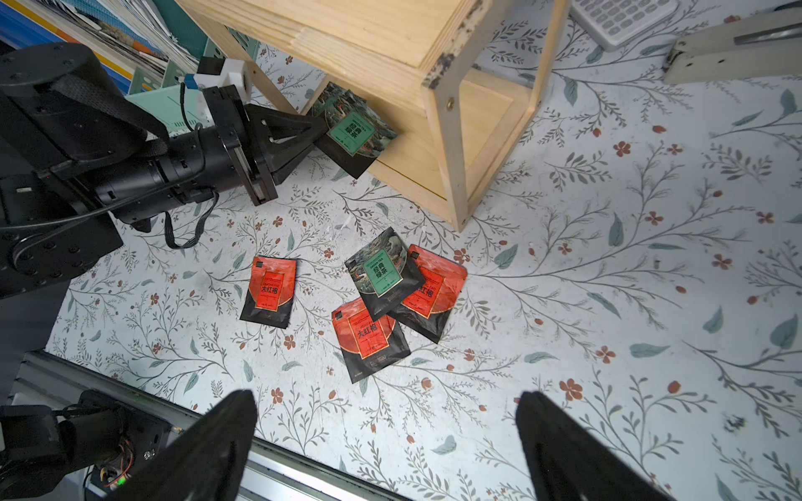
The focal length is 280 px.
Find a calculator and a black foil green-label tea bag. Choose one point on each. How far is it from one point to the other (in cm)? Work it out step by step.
Calculator: at (614, 21), depth ≈ 33.9 cm
Black foil green-label tea bag: at (385, 275), depth ≈ 35.6 cm
Offset across the image ≈ 40.0 cm
Depth offset = 35.6 - 33.9 = 1.7 cm
Total distance = √(offset across the image² + depth offset²) = √(40.0² + 1.7²) = 40.0 cm
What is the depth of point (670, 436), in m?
0.25
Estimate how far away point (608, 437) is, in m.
0.26
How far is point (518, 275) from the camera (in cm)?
31.6
